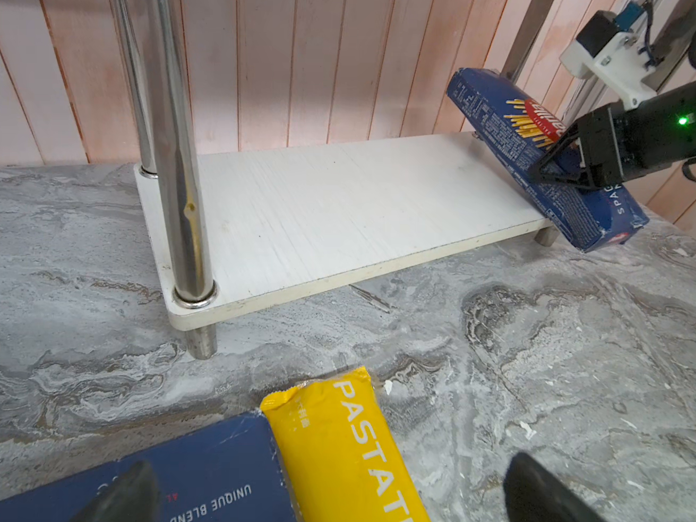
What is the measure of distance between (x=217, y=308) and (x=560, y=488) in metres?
0.21

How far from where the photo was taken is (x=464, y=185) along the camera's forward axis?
43.9cm

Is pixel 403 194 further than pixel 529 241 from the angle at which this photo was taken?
No

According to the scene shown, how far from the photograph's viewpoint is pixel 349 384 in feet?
0.87

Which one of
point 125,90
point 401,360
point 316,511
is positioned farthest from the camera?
point 125,90

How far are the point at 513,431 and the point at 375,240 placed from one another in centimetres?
18.8

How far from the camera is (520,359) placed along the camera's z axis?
0.35m

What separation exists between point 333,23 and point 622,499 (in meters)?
0.57

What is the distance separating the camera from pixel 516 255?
474 millimetres

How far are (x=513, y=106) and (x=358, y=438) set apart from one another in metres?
0.40

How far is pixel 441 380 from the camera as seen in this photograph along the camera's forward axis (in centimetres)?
31.5

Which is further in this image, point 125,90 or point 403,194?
point 125,90

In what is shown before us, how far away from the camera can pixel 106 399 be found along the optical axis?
0.25m

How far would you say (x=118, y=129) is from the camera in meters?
0.47

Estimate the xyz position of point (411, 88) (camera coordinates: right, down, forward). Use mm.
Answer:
(104, -270, 613)

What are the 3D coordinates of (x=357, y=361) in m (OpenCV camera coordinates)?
(0.007, 0.083, 0.311)

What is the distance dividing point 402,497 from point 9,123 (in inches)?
22.08

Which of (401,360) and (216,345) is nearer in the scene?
(216,345)

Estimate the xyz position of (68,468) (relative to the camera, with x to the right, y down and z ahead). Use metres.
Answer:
(-0.178, 0.123, 0.214)

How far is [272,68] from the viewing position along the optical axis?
19.77 inches

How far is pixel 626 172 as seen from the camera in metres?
0.34

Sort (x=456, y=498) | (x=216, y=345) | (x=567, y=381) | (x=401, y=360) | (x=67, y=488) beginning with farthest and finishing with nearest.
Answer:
1. (x=567, y=381)
2. (x=401, y=360)
3. (x=216, y=345)
4. (x=456, y=498)
5. (x=67, y=488)

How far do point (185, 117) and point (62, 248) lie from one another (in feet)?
0.87
